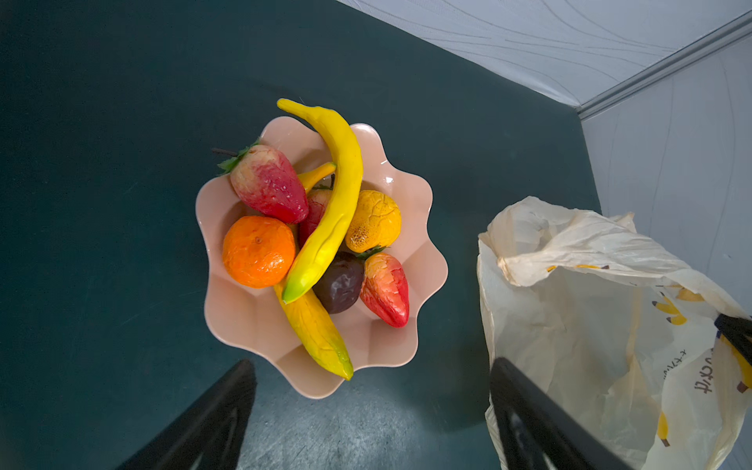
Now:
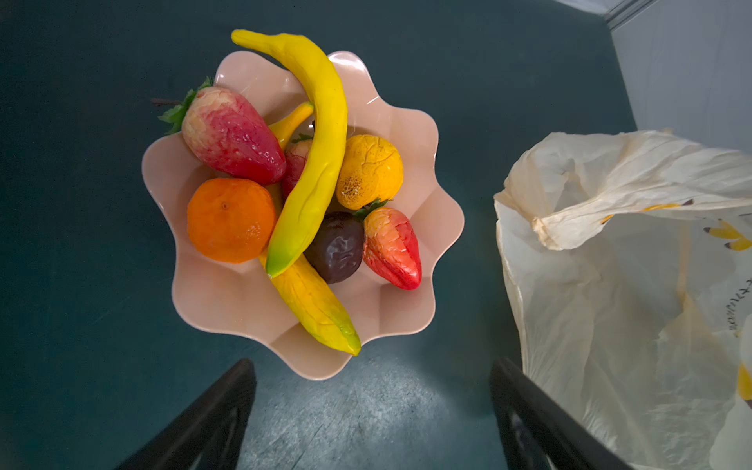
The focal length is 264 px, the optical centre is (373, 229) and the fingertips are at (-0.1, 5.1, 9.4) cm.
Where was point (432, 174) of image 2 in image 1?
[425, 229]
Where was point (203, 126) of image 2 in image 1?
[252, 176]
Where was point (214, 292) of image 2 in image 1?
[234, 310]
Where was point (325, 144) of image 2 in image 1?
[343, 198]
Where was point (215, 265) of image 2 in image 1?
[238, 287]
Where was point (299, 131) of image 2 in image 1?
[320, 182]
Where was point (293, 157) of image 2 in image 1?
[313, 203]
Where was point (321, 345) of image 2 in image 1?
[319, 368]
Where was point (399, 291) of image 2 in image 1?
[388, 327]
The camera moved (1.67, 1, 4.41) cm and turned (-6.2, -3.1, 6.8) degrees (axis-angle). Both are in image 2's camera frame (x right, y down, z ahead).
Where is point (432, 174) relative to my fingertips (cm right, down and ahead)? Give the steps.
In image 1: (425, 229)
Lens distortion: small, but non-square pixels can throw off triangulation
Estimated depth ~ 27.2 cm
Right of the camera ~ 6.2 cm
Down from the camera ~ -5.2 cm
From the fingertips = (right, down, depth) - fingertips = (6.2, -5.2, 27.2) - (-0.1, 5.1, 9.4) = (6.3, -10.3, 17.8) cm
Is that point where the fingertips would close? no
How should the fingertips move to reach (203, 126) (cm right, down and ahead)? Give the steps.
In image 1: (252, 176)
Lens distortion: small
With the camera's turn undone = (252, 176) rotated by (6.2, 3.1, -6.8) degrees = (259, 161)
Shift in x = 259 - 203 = 56 px
Pixels from centre = 259 - 373 = -114 px
Depth = (focal length * move right - pixels from centre * move ahead) / shift = (264 * 1.67 - (-114) * 4.41) / 56 = (440.88 - (-502.74)) / 56 = 943.62 / 56 = 16.9 cm
Right of the camera ~ -10.9 cm
Down from the camera ~ -6.1 cm
From the fingertips = (right, down, depth) - fingertips = (-10.9, -6.1, 16.9) - (-0.1, 5.1, 9.4) = (-10.8, -11.2, 7.5) cm
Is that point where the fingertips would close? no
